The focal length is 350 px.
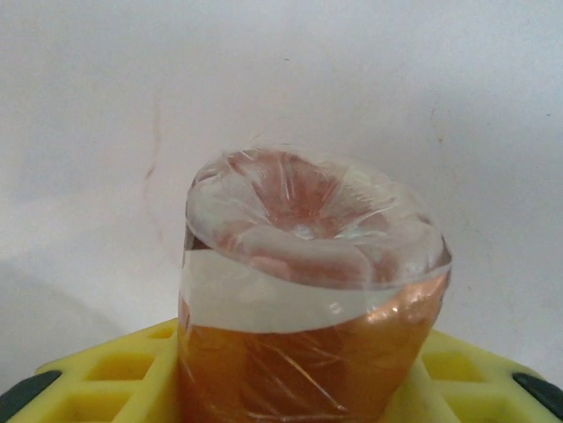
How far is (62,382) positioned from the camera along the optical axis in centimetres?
6.0

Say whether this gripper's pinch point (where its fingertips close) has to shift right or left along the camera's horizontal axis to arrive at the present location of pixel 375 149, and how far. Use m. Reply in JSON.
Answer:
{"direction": "right", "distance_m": 0.042}

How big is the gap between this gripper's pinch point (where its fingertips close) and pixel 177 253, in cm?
14.3

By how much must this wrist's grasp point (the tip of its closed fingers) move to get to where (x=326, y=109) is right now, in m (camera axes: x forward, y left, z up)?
(0.067, -0.021, 0.081)

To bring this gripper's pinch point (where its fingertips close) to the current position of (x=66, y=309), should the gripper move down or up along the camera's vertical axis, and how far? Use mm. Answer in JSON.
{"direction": "down", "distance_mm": 48}

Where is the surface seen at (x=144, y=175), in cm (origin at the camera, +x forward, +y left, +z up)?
(21.6, 8.4, 2.2)

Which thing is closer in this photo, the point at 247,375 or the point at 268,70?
the point at 247,375

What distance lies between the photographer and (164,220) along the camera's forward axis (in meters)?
0.218

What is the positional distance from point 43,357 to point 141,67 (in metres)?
0.288

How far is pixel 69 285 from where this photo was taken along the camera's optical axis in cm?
27.6

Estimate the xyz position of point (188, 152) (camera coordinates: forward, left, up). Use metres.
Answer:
(0.198, 0.052, 0.034)

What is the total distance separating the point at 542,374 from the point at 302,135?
15.2cm

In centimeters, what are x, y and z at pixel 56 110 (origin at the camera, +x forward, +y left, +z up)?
(23.3, 15.2, 6.9)

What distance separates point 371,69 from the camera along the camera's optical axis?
14.9 centimetres

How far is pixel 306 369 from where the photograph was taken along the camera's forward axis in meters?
0.053

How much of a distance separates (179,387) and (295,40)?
5.85 inches

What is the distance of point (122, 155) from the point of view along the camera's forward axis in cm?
21.9

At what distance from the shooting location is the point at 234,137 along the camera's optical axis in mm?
184

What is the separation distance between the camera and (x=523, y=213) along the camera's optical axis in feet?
0.457

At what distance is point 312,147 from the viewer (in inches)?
6.61

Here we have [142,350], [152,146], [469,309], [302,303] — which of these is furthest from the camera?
[152,146]

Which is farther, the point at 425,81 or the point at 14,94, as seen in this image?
the point at 14,94

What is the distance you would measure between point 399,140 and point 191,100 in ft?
0.367

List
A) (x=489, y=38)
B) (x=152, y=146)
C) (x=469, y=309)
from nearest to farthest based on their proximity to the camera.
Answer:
(x=489, y=38) → (x=469, y=309) → (x=152, y=146)

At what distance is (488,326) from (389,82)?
11.8cm

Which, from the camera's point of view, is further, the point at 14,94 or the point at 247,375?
the point at 14,94

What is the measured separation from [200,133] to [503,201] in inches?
5.94
